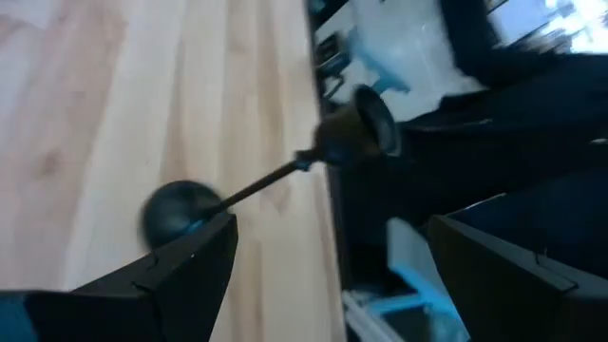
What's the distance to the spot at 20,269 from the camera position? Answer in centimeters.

about 16.5 centimeters

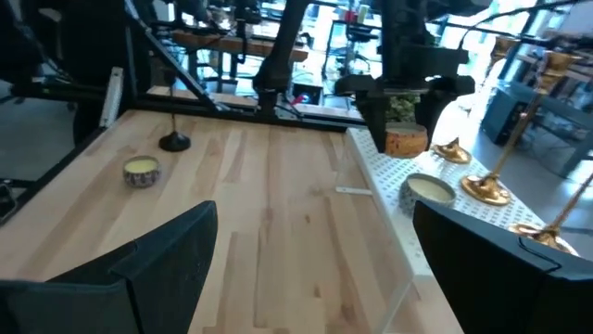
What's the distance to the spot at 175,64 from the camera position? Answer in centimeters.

about 72.3 centimeters

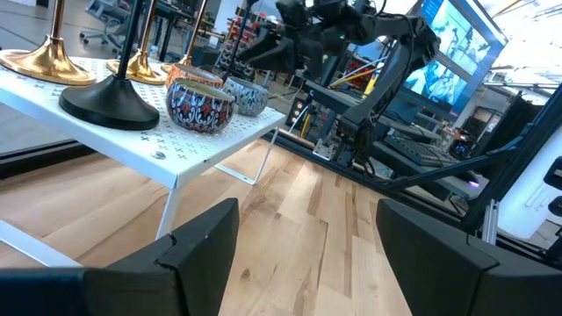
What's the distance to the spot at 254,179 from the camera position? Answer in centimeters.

about 45.7 centimeters

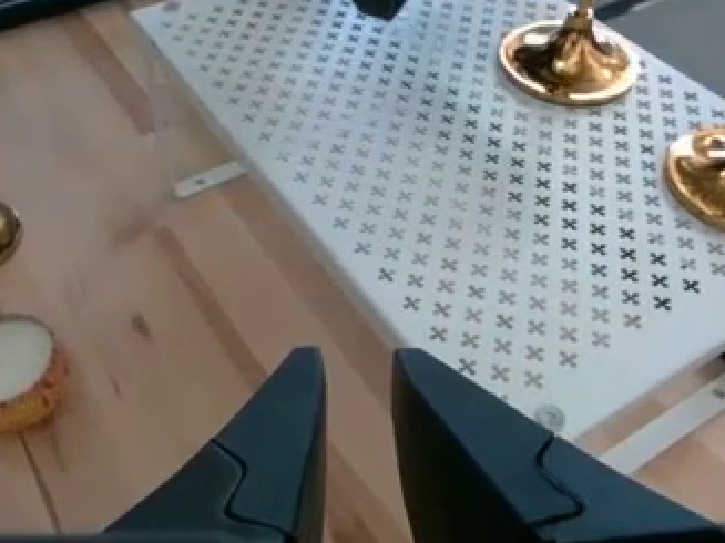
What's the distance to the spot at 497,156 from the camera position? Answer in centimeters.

about 32.4 centimeters

